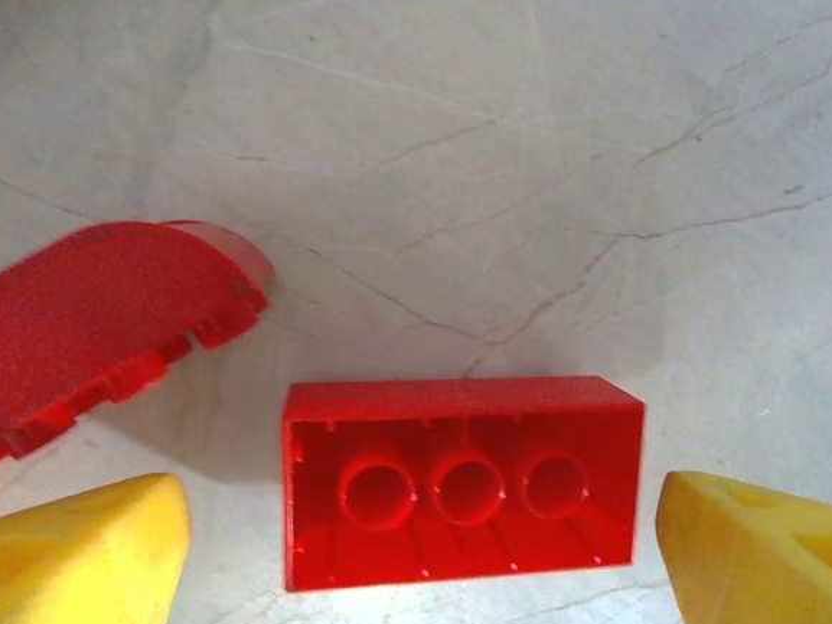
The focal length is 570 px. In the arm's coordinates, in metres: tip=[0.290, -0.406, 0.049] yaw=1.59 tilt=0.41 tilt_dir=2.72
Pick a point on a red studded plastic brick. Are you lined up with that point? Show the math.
Red studded plastic brick: at (420, 482)
Where the gripper would land: (414, 488)
Gap right in the picture ~ 0.002 m
Gap up in the picture ~ -0.001 m
Picture right, in the arm's axes = (cos(yaw), sin(yaw)) = (cos(1.59), sin(1.59)) = (-0.019, 1.000)
Picture up, in the arm's axes = (-sin(yaw), cos(yaw)) = (-1.000, -0.019)
Move = gap right * picture right + gap up * picture up = 0.002 * (-0.019, 1.000) + (-0.001) * (-1.000, -0.019) = (0.001, 0.002) m
New position = tip + move = (0.290, -0.406) + (0.001, 0.002) = (0.291, -0.404) m
Distance to move = sqrt(0.001**2 + 0.002**2) = 0.002 m
Lined up (within 0.02 m)? 0.002 < 0.02, so yes
